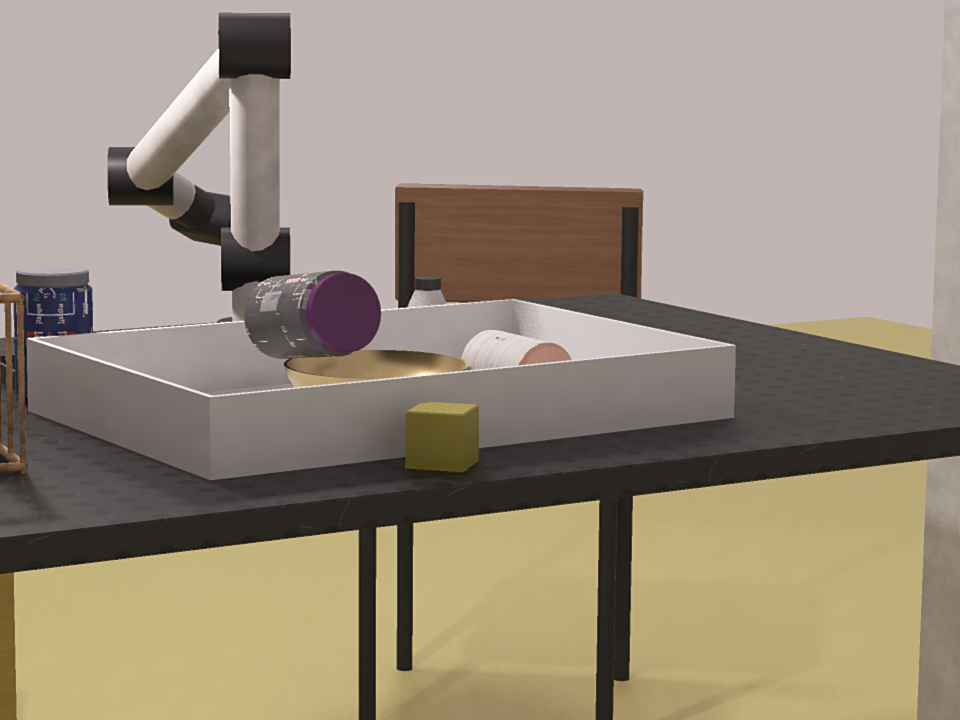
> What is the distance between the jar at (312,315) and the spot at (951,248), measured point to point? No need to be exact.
1.6 m
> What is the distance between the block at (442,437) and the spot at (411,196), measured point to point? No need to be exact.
2.0 m
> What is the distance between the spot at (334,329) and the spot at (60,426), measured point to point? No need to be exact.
0.3 m
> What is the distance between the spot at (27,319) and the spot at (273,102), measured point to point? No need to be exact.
0.4 m
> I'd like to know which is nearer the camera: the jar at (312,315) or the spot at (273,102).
the jar at (312,315)
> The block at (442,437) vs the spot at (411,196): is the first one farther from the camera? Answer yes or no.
no
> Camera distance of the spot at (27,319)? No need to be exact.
2.6 m
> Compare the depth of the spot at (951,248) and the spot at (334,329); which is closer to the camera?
the spot at (334,329)
